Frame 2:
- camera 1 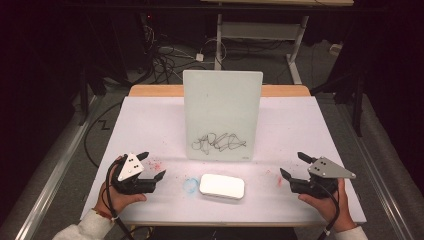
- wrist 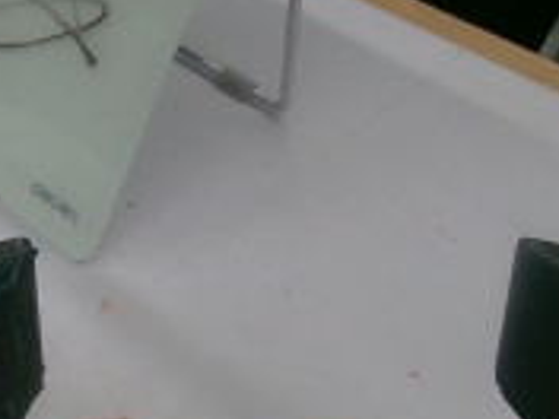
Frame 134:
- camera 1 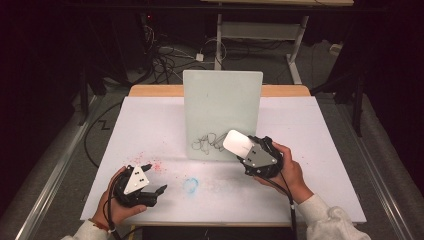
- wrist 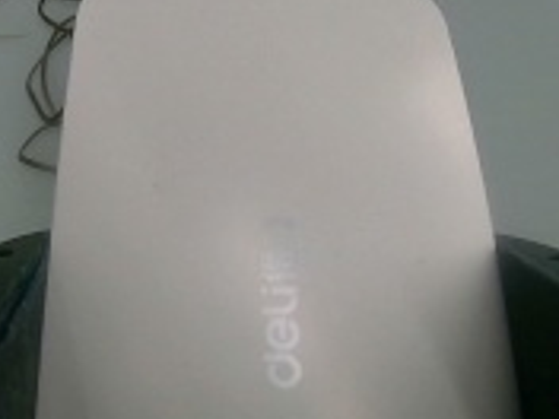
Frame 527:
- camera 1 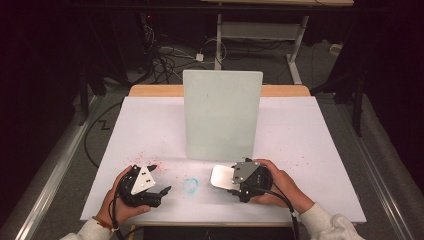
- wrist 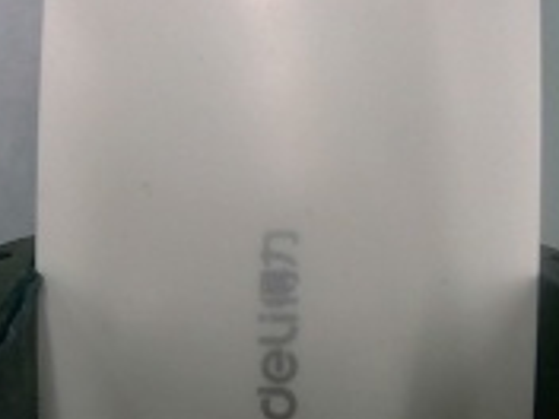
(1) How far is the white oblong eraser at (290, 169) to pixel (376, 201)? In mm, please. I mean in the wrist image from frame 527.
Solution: ~11 millimeters
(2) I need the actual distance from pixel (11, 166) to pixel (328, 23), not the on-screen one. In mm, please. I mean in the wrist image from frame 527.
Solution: ~80 millimeters
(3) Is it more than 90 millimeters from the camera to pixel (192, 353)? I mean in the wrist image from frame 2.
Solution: Yes
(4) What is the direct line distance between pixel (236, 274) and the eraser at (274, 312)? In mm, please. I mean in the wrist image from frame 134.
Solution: ~7 millimeters
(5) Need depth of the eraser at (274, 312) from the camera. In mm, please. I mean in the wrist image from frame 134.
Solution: ~87 millimeters
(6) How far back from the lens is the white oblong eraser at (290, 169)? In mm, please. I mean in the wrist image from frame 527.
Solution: ~84 millimeters
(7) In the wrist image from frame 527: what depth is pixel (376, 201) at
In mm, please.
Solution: ~84 millimeters
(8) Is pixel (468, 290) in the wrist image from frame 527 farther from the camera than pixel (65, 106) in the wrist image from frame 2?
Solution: No
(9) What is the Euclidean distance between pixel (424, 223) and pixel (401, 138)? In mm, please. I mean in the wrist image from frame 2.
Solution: ~62 millimeters
